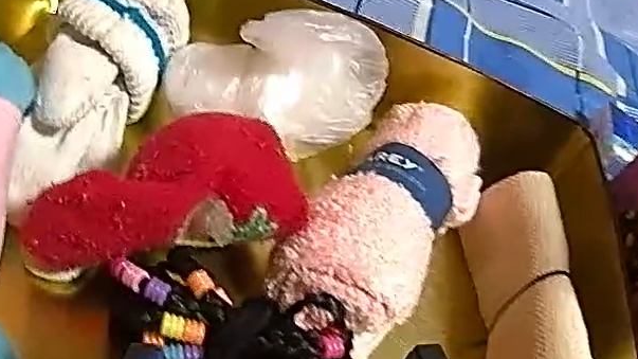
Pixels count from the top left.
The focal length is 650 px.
Which way, rightward or leftward in the camera's view, must the red plush at pixel (213, 176) be slid to knock into the tan fabric roll at pixel (512, 243)?
Rightward.

If the tan fabric roll at pixel (512, 243) were turned to face away from the red plush at pixel (213, 176), which way would it face in the image, left or right?
Right.

